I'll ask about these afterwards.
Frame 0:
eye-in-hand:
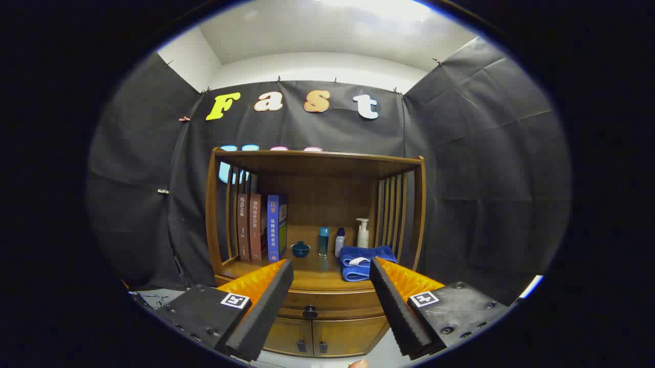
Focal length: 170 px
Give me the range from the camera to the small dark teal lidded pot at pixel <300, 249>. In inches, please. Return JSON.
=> {"estimate_in": 22.3}
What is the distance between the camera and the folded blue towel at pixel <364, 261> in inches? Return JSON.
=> {"estimate_in": 16.5}
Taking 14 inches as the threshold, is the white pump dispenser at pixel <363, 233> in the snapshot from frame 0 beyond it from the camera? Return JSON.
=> {"estimate": true}
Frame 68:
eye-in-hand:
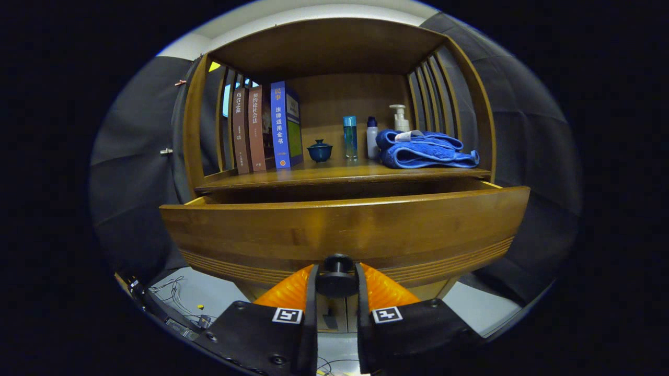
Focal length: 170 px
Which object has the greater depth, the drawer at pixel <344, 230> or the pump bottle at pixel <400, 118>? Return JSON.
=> {"estimate": "pump bottle"}
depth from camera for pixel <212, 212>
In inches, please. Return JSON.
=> {"estimate_in": 5.7}
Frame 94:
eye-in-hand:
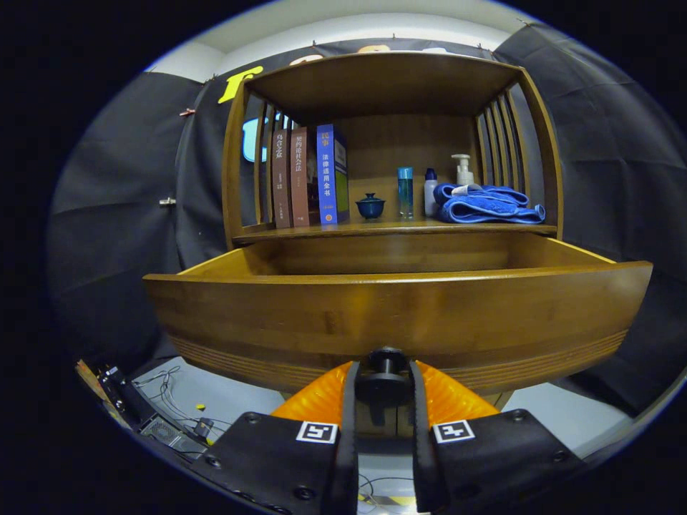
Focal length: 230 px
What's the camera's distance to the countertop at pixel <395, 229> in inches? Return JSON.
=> {"estimate_in": 11.8}
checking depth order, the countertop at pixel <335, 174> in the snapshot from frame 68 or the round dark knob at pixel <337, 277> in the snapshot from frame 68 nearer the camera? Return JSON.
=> {"estimate": "round dark knob"}
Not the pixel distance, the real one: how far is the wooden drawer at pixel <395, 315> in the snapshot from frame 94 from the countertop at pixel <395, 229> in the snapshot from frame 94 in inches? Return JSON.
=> {"estimate_in": 7.2}
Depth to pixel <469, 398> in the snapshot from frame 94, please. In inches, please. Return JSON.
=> {"estimate_in": 3.0}
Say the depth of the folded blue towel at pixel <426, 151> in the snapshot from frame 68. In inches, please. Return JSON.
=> {"estimate_in": 9.6}
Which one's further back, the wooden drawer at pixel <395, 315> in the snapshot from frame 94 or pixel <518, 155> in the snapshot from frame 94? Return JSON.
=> {"estimate": "pixel <518, 155> in the snapshot from frame 94"}
